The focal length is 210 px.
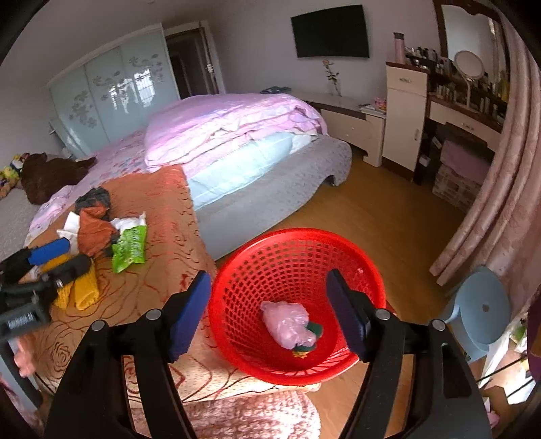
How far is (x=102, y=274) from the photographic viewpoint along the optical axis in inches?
8.67

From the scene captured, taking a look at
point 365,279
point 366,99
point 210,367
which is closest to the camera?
point 210,367

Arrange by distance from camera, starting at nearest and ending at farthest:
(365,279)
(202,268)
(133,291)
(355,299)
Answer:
(355,299)
(133,291)
(365,279)
(202,268)

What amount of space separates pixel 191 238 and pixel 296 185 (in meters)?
0.779

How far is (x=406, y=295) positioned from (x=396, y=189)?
29.92 inches

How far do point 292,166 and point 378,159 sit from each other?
0.810 metres

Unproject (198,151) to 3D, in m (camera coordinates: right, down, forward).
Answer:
(-0.289, -0.297, 0.796)

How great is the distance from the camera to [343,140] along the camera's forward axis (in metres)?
1.542

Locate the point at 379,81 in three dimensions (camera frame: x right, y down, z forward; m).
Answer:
(0.927, -1.177, 1.253)

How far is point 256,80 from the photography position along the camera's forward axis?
108.72 inches

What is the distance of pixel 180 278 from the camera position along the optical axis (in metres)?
0.217

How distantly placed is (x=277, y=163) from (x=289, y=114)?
0.267 meters

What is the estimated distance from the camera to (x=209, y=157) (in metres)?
0.823

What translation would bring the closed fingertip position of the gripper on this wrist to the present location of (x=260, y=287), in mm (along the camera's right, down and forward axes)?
(-15, 70, 202)

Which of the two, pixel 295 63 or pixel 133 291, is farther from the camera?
pixel 295 63

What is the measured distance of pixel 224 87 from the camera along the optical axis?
3.716 metres

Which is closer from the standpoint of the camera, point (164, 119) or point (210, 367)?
point (210, 367)

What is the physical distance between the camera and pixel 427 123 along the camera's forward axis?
36.17 inches

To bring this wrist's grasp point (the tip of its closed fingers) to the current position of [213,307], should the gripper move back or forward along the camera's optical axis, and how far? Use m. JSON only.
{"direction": "forward", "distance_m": 0.097}

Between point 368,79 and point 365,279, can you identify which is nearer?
point 365,279

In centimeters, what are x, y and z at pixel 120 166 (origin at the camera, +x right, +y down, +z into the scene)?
(-88.6, -33.5, 98.5)

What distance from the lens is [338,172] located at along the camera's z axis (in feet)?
3.846

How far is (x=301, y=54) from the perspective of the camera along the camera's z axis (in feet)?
5.597

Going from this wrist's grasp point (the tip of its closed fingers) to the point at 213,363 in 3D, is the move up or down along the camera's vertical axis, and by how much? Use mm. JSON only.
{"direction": "down", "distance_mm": 98}

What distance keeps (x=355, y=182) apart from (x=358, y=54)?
1.189m

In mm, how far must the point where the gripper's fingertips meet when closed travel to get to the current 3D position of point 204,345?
118

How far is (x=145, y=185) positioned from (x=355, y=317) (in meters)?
0.448
